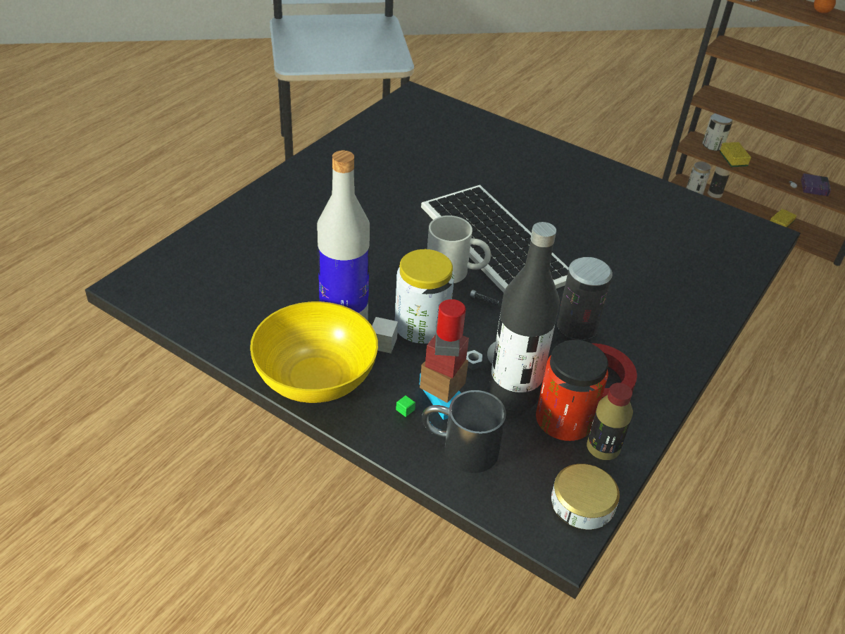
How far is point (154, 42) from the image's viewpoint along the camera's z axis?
3.80 metres

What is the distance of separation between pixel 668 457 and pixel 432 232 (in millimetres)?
1166

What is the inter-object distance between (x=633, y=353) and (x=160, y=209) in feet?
6.59

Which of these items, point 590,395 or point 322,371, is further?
point 322,371

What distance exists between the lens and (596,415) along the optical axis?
1.19 m

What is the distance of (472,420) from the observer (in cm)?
123.1

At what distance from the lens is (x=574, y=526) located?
113.5cm

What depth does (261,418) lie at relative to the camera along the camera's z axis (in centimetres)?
230.2

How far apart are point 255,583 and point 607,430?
42.62 inches

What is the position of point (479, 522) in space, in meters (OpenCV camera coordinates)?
(0.073, 0.265, 1.137)

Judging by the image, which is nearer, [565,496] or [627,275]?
[565,496]

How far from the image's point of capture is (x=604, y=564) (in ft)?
6.70

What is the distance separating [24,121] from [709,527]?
9.029ft

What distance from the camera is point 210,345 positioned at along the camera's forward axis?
52.86 inches

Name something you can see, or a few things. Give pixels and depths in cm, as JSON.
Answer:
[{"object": "mug", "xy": [473, 417], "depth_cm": 122.6}, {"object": "bottle", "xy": [343, 241], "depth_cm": 125.2}]

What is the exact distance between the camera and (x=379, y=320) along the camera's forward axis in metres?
1.35

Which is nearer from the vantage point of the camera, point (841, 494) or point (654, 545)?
point (654, 545)

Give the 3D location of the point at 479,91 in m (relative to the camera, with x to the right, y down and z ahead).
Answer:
(0.237, -0.930, 3.644)
